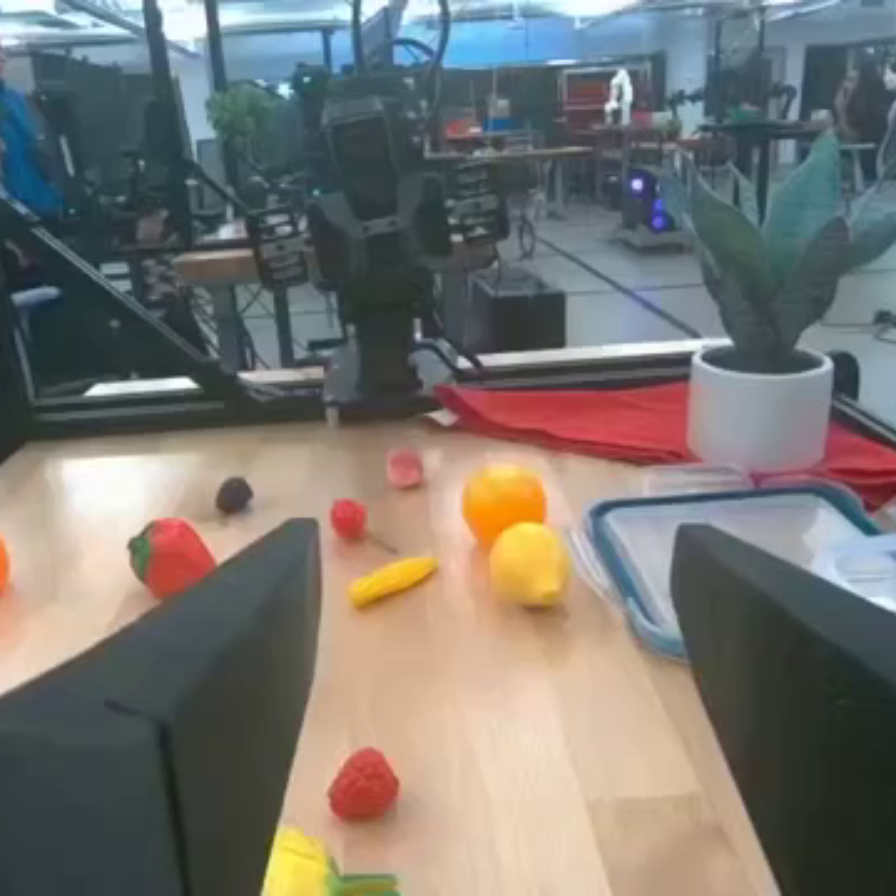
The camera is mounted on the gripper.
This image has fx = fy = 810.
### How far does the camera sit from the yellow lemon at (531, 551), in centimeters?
43.4

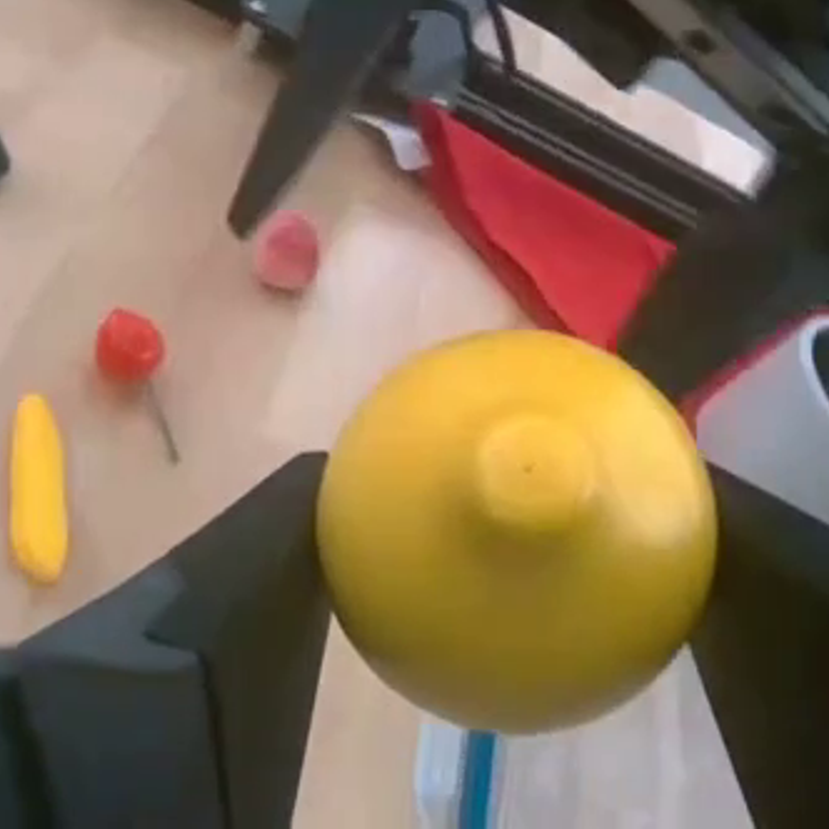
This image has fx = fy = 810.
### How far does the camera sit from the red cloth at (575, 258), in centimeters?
44.4

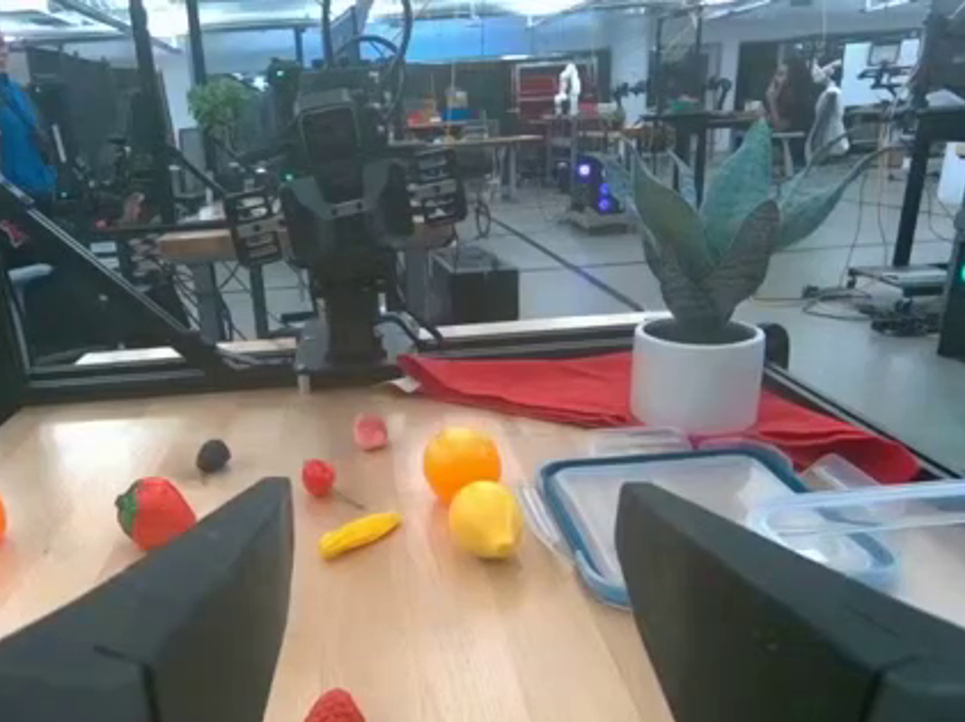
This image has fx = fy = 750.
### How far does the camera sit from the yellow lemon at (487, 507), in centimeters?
43.4

